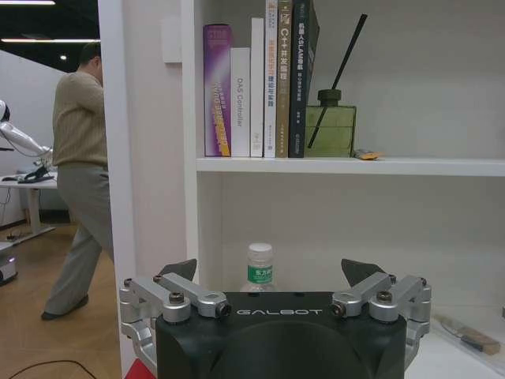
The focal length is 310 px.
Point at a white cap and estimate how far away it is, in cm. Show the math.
Pixel: (260, 252)
Opposite edges: (248, 252), (272, 252)
Size in pixels = 272 - 248 = 24 px
Physical size ≈ 3.8 cm
Distance = focal length · physical size / size in pixels = 310 · 3.8 / 24 = 49.1 cm
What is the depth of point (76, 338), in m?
1.733
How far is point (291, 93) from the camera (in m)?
0.479
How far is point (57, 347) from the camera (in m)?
1.662
